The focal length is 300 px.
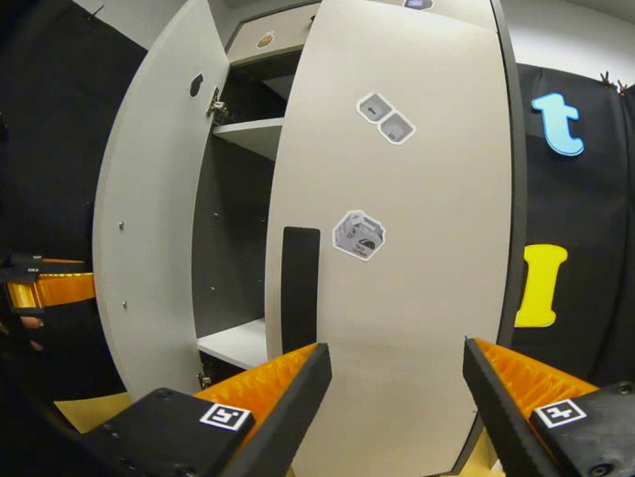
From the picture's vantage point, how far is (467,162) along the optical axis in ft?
0.85

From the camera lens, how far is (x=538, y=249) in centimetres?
73.2

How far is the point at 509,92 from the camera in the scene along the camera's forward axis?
0.828 ft

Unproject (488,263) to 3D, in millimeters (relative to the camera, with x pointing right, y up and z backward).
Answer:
(168, -32, -256)

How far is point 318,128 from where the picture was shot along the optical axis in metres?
0.29

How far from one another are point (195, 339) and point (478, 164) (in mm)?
571

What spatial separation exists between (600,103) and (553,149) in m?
0.39

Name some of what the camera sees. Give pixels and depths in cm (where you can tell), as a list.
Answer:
- shelf (248, 137): 51.4 cm
- cabinet (372, 4)

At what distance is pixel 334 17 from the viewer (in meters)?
0.28

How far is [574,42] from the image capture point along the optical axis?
0.65m

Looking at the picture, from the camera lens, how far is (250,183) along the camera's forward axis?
0.64m

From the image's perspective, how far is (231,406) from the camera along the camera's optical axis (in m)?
0.08

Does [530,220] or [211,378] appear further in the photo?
[530,220]

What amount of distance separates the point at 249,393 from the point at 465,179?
0.28 m

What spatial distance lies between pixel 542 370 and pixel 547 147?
1003mm

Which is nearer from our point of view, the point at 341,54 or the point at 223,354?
the point at 341,54

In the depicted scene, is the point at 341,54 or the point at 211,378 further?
the point at 211,378

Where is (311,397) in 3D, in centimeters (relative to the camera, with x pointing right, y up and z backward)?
(-0.8, -8.3, -11.7)
